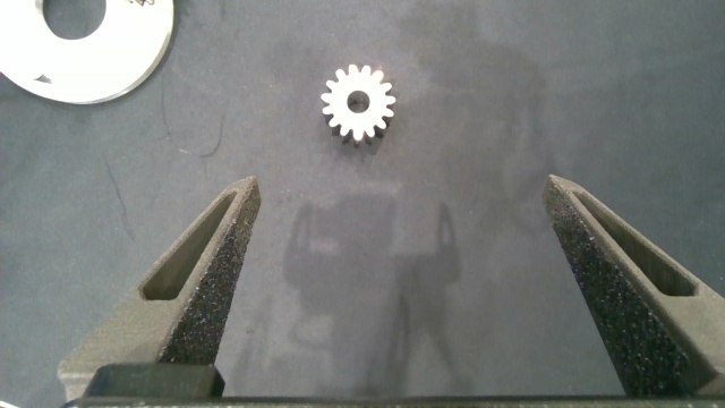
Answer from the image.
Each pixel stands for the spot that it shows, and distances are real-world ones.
What is the direct line distance between the spot at (39, 272) and the spot at (425, 263)?
=> Estimated: 29.1 centimetres.
Tell me the distance from the viewpoint to the spot at (444, 363).
=> I'd estimate 28.3 centimetres.
I'd like the distance from the camera to the spot at (670, 169).
=> Its depth is about 28.6 centimetres.
Quick one: the spot at (177, 330) or the spot at (278, 317), which is farther out from the camera?
=> The spot at (278, 317) is farther.
how far away is the spot at (471, 307) from the camera in this shot
=> The depth is 28.3 centimetres.
The spot at (425, 263) closer than 60 centimetres to the lens?
=> yes
Check: the spot at (39, 272) nearer than 20 centimetres to camera?
=> no
